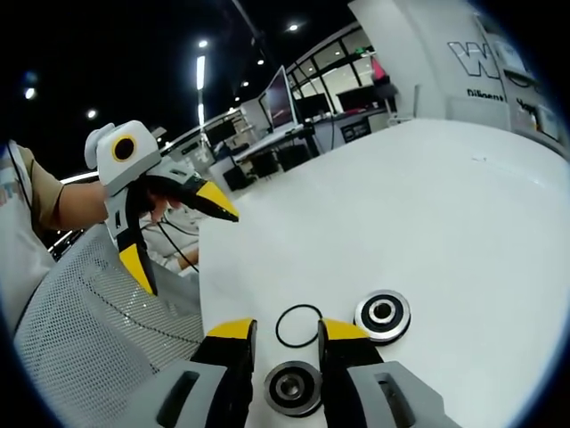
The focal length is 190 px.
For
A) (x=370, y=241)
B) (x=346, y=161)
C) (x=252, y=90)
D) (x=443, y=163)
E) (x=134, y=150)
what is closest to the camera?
(x=134, y=150)

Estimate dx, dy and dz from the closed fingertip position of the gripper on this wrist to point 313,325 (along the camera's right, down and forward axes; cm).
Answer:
(1.9, 2.2, 1.8)

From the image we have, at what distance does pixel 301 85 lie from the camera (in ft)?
10.043

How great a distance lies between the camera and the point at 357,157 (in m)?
0.442

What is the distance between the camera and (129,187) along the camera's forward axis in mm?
147

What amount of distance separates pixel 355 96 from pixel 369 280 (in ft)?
9.097

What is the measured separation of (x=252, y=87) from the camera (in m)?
3.182

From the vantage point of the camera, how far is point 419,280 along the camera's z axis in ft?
0.435

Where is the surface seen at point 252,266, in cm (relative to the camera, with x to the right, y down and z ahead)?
(-4.6, 5.2, 24.1)

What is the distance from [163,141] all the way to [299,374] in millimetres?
4696

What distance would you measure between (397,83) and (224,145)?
2.671m

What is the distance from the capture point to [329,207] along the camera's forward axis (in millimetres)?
291

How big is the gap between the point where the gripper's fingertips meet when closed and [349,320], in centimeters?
5.0

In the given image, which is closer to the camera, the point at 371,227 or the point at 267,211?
the point at 371,227

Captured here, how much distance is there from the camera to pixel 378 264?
0.551ft

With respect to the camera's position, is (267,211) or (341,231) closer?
(341,231)

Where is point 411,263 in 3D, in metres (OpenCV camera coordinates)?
(0.118, 0.035, 0.150)

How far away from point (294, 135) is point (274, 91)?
0.240 meters

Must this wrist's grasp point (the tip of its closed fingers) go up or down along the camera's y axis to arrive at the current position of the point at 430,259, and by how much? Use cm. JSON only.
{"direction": "up", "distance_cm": 3.0}

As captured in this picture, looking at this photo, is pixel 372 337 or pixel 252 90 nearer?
pixel 372 337

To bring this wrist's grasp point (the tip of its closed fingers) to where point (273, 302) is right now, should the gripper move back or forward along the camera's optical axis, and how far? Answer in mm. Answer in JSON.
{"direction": "forward", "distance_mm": 54}

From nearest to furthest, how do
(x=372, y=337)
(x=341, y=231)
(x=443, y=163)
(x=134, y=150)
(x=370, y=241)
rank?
1. (x=372, y=337)
2. (x=134, y=150)
3. (x=370, y=241)
4. (x=341, y=231)
5. (x=443, y=163)

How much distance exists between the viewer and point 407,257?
0.518ft

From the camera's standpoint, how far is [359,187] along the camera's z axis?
30.7 centimetres

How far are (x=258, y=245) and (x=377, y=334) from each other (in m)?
0.207

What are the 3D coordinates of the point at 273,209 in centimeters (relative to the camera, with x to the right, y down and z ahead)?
(-2.5, -3.1, 35.7)

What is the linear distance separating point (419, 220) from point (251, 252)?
0.229 metres
